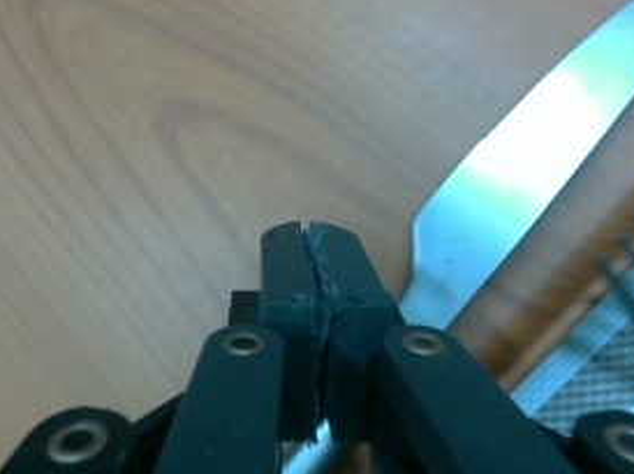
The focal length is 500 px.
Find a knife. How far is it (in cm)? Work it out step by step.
Location: (524, 165)
Edge pixels: (524, 97), (589, 152)
Apparent size = sqrt((589 - 524)**2 + (152 - 97)**2) = 85 px
True size ~ 1.9 cm
Distance from the camera = focal length * true size / apparent size = 500 * 1.9 / 85 = 11.2 cm
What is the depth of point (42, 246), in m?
0.156
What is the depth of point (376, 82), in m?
0.134
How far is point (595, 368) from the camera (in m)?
0.104
